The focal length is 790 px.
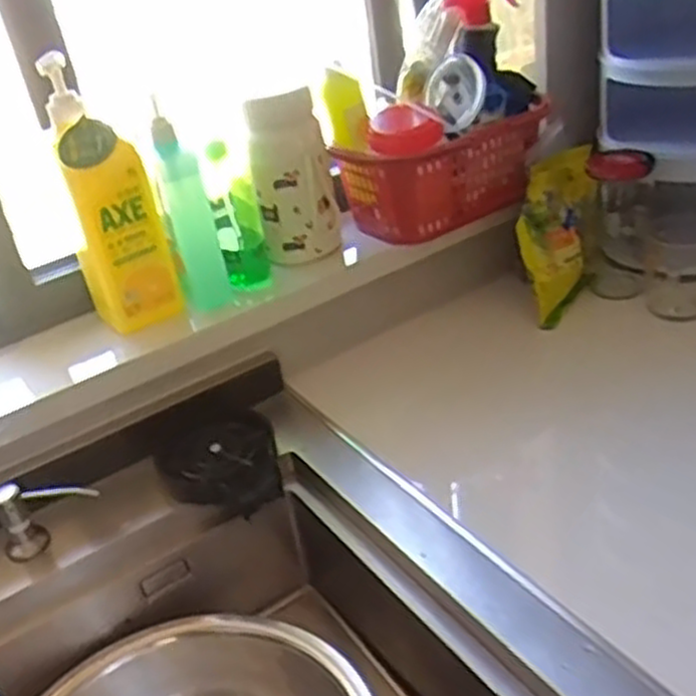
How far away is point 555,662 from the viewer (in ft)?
1.907

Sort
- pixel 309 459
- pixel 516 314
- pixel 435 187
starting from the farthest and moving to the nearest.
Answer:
pixel 516 314 > pixel 435 187 > pixel 309 459

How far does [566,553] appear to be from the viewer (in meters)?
1.379

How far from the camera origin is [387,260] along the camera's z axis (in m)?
0.984

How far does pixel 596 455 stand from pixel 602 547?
8.54 inches

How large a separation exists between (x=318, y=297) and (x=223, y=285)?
0.491 ft

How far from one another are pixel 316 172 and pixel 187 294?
204 mm

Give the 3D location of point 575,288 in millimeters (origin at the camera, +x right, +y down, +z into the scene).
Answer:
(292, -76, 1017)

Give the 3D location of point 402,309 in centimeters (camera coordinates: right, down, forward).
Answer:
(7.8, -5.5, 114.2)

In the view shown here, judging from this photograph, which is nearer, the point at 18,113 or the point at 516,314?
the point at 18,113

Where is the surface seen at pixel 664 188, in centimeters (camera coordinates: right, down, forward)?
(39.1, -19.7, 98.4)

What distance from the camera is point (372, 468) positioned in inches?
31.67

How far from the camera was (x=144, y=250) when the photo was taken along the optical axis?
84.3 centimetres

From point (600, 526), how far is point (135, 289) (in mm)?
889

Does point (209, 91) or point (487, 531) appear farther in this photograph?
point (487, 531)

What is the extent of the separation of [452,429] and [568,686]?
0.703 meters

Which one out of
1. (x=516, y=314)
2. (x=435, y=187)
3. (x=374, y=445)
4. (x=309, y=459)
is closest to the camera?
(x=309, y=459)

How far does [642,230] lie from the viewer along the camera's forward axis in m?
1.041

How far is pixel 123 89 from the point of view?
120.1 centimetres

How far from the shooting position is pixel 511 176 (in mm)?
1000

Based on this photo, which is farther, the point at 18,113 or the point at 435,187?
the point at 435,187

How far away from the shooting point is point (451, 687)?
0.708 m

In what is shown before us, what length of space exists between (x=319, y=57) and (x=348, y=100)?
0.651 ft
